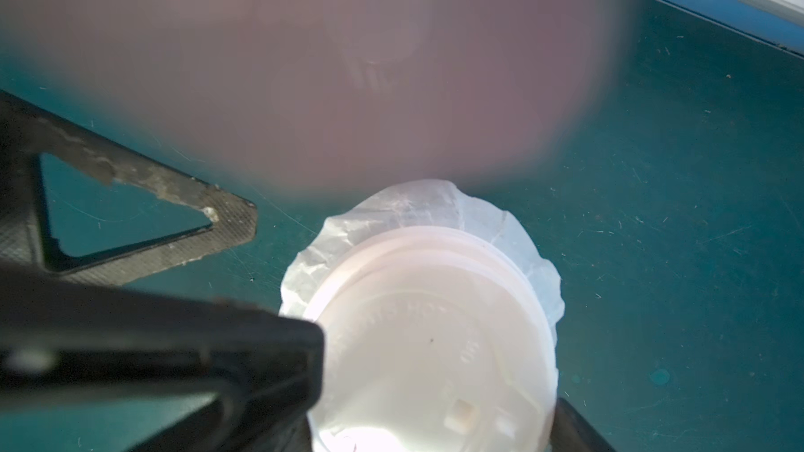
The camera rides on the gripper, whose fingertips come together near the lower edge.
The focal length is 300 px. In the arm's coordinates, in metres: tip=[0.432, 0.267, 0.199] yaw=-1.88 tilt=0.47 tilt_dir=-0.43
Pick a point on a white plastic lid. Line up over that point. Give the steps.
White plastic lid: at (433, 411)
Going straight down, the gripper lands at: (424, 428)
Gap right in the picture ~ 0.002 m
Gap up in the picture ~ 0.008 m
Picture right, in the arm's axes = (cos(yaw), sin(yaw)) = (cos(-1.88), sin(-1.88)) = (-0.304, -0.953)
Picture up, in the arm's axes = (-sin(yaw), cos(yaw)) = (0.953, -0.304)
Move = gap right * picture right + gap up * picture up = 0.002 * (-0.304, -0.953) + 0.008 * (0.953, -0.304) = (0.007, -0.004) m
Goal = tip + move = (0.432, 0.267) + (0.007, -0.004) = (0.439, 0.263) m
Length of the move = sqrt(0.007**2 + (-0.004)**2) = 0.008 m
Already lined up (within 0.02 m)? 0.008 < 0.02, so yes
